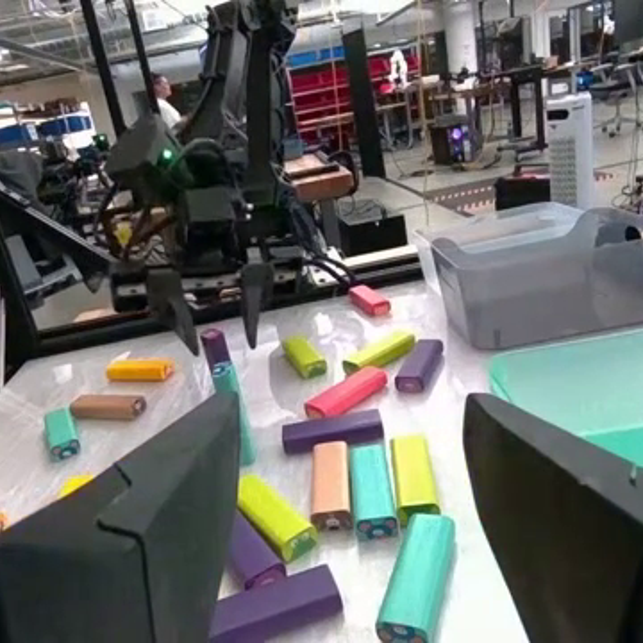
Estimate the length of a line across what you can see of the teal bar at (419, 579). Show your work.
Actual size ≈ 2.7 cm
Opposite edges: (392, 573), (446, 586)
Apparent size = √((446 − 392)² + (586 − 573)²) = 56 px
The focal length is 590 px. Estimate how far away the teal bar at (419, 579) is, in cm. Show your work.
Distance from the camera = focal length × actual size ÷ apparent size = 590 × 2.7 ÷ 56 = 28.4 cm
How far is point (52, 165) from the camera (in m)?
2.369
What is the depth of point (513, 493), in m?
0.086
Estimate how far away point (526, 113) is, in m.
4.496
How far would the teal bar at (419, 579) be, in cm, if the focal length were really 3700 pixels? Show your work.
Distance from the camera = focal length × actual size ÷ apparent size = 3700 × 2.7 ÷ 56 = 178.4 cm
